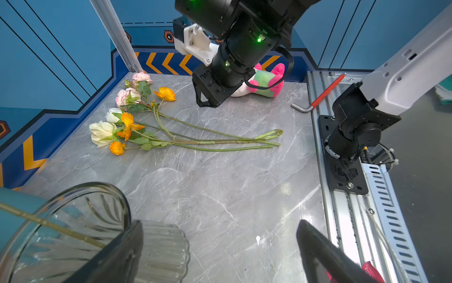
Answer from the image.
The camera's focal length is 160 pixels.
Question: If a tool must reach the plush toy from the side facing the orange flower at pixel (129, 126), is that right or left, from the camera's view?
Answer: left

Question: If the image were flipped left-to-right, on which side of the orange flower at pixel (129, 126) would the plush toy be, right or left?
Answer: left

Question: Looking from the bottom of the picture upward, is the orange flower at pixel (129, 126) seen later than the plush toy?
Answer: no

